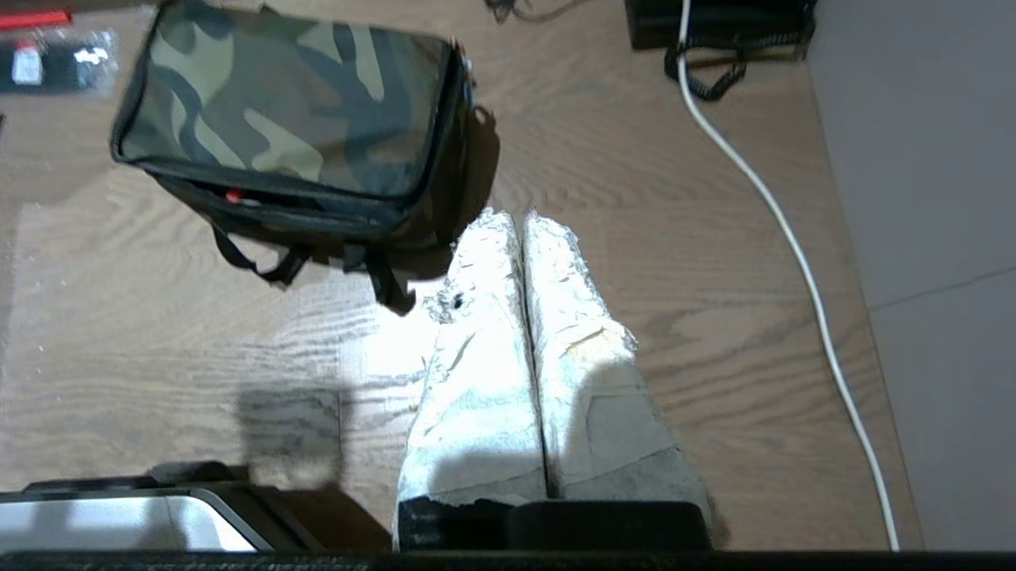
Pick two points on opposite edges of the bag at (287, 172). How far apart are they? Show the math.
Real span: about 30.5 cm
Edge pixels: (269, 281), (314, 20)
Apparent span = sqrt((314 - 269)^2 + (281 - 20)^2) = 265 px
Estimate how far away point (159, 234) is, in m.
0.723
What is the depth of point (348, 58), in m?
0.549
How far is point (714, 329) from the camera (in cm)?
63.6
